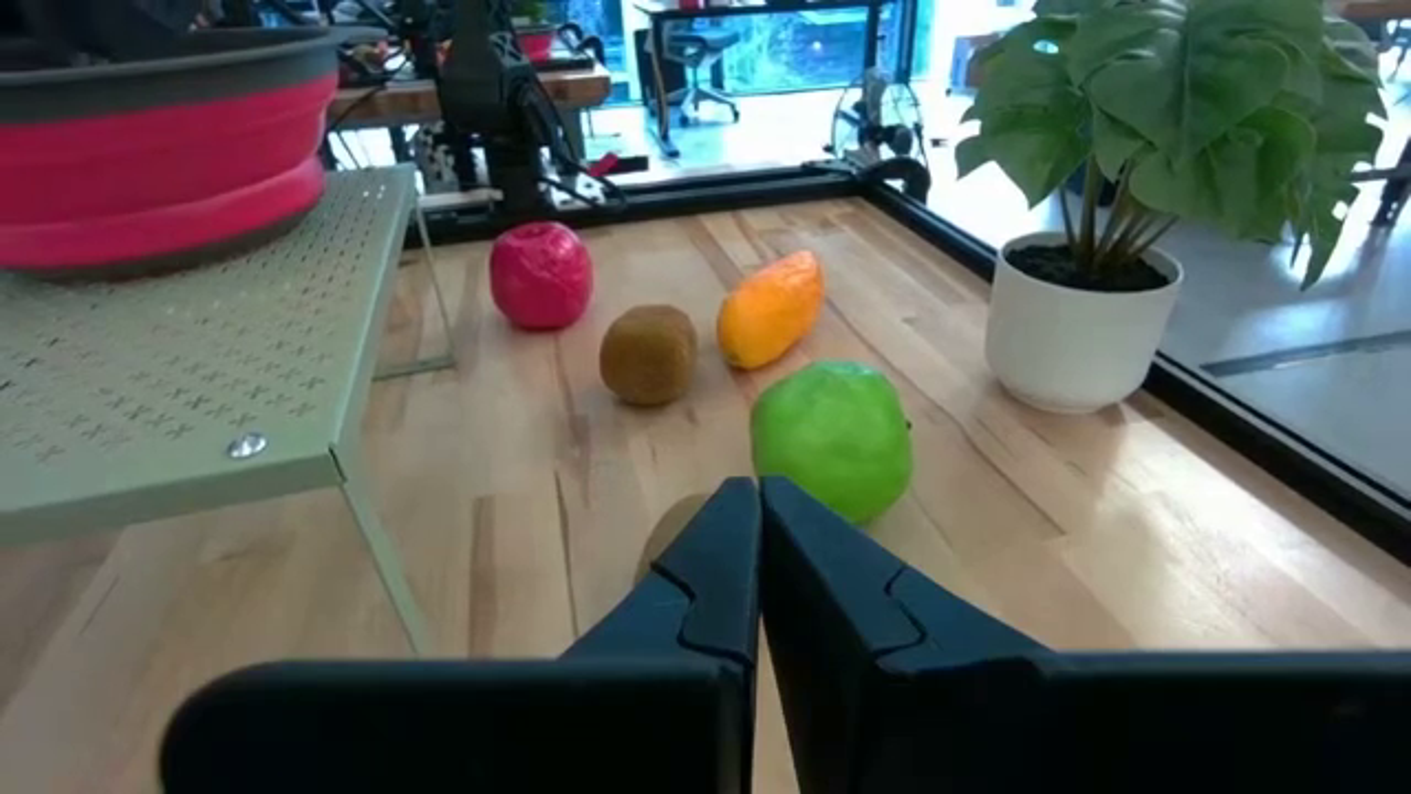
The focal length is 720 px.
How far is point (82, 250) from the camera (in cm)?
27.2
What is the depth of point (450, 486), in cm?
38.9
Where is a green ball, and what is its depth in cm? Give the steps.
Location: (830, 431)
Endpoints: (762, 395), (912, 470)
Size in pixels = sqrt((912 - 762)^2 + (470 - 395)^2) = 168 px
True size: about 7.5 cm
Depth = focal length * true size / size in pixels = 720 * 7.5 / 168 = 32.1 cm
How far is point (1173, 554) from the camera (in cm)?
32.2
